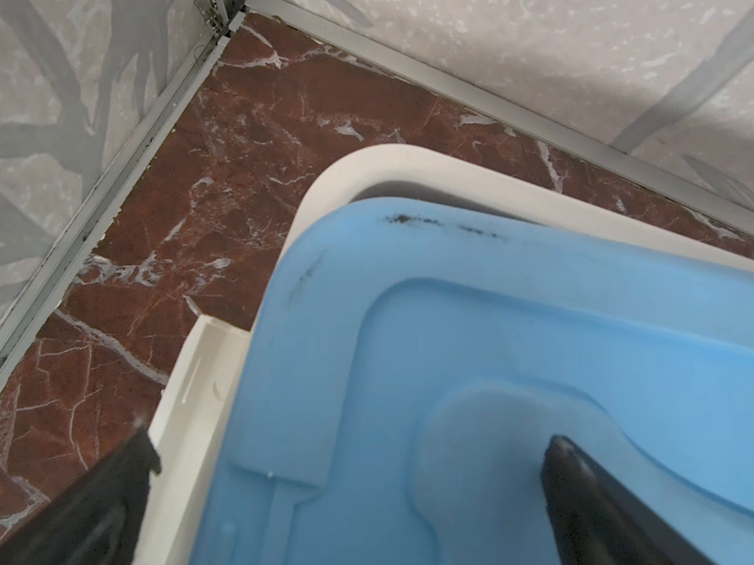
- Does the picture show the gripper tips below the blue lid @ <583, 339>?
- Yes
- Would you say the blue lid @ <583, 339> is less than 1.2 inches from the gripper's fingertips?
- No
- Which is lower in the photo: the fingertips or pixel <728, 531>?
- Pixel <728, 531>
